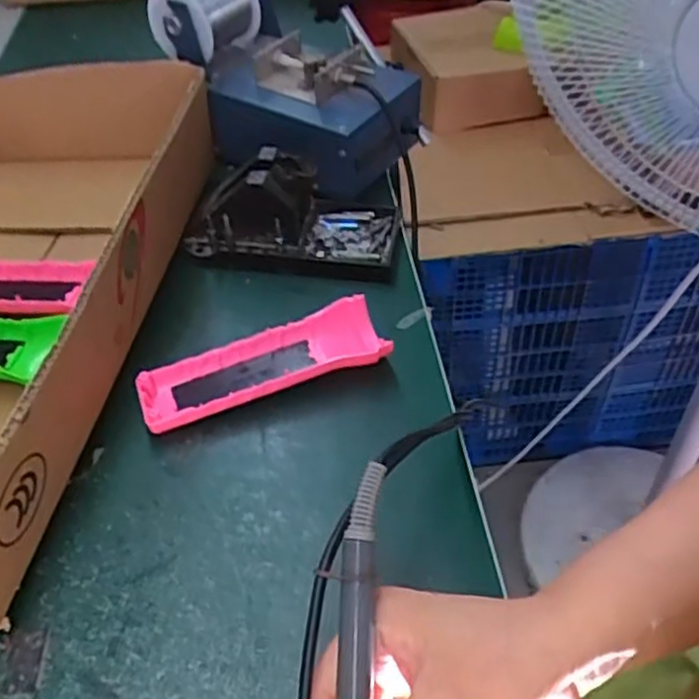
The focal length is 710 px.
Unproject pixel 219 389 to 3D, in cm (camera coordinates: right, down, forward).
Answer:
(-8.3, 2.6, 45.2)

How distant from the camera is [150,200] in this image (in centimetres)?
45.5

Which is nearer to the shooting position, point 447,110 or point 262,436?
point 262,436

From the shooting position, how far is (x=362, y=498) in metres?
0.289

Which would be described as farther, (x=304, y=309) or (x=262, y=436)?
(x=304, y=309)

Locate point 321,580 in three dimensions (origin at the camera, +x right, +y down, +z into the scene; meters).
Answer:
(-0.011, 0.093, 0.285)

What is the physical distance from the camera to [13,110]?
1.934 feet

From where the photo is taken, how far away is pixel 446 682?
10.03 inches

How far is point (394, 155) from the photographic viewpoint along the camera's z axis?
0.575 metres

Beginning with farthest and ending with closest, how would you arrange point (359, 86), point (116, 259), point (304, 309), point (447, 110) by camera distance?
point (447, 110) > point (359, 86) > point (304, 309) > point (116, 259)

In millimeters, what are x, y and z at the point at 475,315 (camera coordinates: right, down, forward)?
(179, -48, 1001)

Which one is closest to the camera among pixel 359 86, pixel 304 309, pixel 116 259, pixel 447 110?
pixel 116 259

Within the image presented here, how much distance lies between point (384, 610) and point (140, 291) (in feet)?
0.879

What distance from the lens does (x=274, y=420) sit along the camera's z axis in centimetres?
43.5

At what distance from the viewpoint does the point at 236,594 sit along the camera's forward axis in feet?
1.177

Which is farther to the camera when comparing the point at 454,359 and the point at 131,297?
the point at 454,359

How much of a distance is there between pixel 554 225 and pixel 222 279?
0.478 meters

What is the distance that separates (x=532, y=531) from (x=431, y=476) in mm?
829

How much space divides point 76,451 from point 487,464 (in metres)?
0.964

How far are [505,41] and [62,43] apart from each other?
0.606 meters

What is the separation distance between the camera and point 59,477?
0.376 m

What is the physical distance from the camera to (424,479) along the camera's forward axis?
396mm

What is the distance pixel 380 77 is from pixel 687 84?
23.9 centimetres
